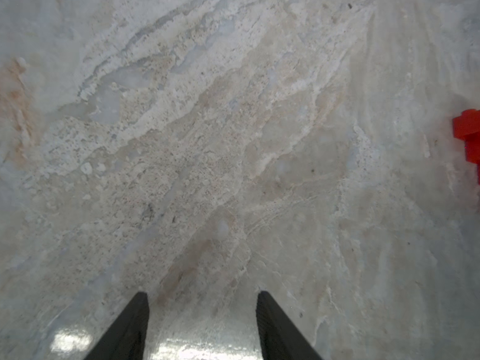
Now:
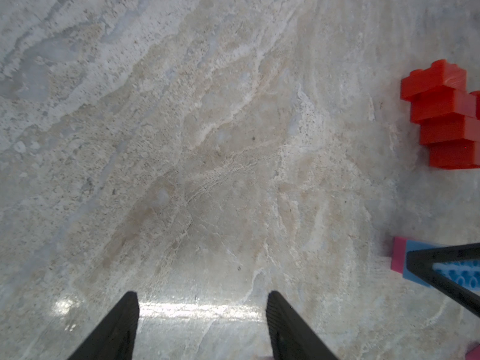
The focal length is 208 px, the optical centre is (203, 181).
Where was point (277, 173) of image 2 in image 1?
[337, 209]
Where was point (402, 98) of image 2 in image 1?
[456, 136]
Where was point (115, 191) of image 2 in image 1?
[175, 219]
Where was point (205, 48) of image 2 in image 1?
[265, 81]
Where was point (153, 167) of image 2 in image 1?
[214, 195]
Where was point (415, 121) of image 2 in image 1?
[471, 161]
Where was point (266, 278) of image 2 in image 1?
[330, 329]
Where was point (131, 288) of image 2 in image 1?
[185, 332]
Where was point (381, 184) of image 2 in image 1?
[444, 226]
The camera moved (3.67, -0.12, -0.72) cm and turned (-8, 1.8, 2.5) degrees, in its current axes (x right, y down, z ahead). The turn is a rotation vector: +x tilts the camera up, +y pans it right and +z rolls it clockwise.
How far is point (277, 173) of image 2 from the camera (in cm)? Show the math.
Match in image 1: (337, 209)
Lens distortion: small
With the camera's turn undone = (337, 209) rotated by (8, -1.8, -2.5) degrees = (327, 174)
Parallax in x = 327 - 277 = 50 px
Pixels from centre = 327 - 203 = 124 px
Depth = (focal length × move right - pixels from centre × move ahead) / parallax = (208 × 3.67 - 124 × (-0.72)) / 50 = (763.36 - (-89.28)) / 50 = 852.64 / 50 = 17.1 cm
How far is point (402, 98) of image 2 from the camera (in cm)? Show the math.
Match in image 1: (456, 136)
Lens distortion: small
With the camera's turn undone = (456, 136) rotated by (8, -1.8, -2.5) degrees = (448, 96)
Parallax in x = 448 - 402 = 46 px
Pixels from centre = 448 - 203 = 245 px
Depth = (focal length × move right - pixels from centre × move ahead) / parallax = (208 × 3.67 - 245 × (-0.72)) / 46 = (763.36 - (-176.4)) / 46 = 939.76 / 46 = 20.4 cm
